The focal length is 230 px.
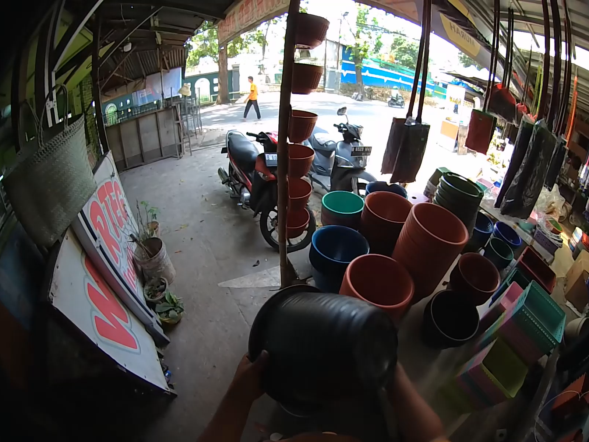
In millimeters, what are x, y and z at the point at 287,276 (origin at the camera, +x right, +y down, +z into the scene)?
(-54, 381, 1532)

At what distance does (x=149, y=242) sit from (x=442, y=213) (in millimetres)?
2153

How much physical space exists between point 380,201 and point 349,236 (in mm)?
262

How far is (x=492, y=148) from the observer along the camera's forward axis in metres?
3.87

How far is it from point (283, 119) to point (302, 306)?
773 mm

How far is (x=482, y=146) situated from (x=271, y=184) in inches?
66.13

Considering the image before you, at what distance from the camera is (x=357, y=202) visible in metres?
1.30

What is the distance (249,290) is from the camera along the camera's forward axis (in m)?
1.78

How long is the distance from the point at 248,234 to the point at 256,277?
0.65 meters

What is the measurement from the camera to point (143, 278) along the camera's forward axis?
1637 mm

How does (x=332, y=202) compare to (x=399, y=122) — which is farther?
(x=332, y=202)

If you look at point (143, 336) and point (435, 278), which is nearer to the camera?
point (435, 278)

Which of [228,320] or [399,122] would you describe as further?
[228,320]

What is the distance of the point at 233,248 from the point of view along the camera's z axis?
2.22 m

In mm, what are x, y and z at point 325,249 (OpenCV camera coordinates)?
(170, 158, 1236)

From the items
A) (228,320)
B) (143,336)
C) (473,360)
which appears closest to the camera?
(473,360)

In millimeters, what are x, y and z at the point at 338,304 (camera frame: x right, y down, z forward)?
(84, 164, 420)

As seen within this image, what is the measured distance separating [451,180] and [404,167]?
0.44m

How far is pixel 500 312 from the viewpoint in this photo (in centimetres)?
70.6

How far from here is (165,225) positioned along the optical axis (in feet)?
8.06

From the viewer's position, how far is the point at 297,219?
48.02 inches

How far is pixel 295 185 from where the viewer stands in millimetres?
1087

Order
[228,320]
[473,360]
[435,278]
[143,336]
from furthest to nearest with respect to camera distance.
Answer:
[228,320]
[143,336]
[435,278]
[473,360]
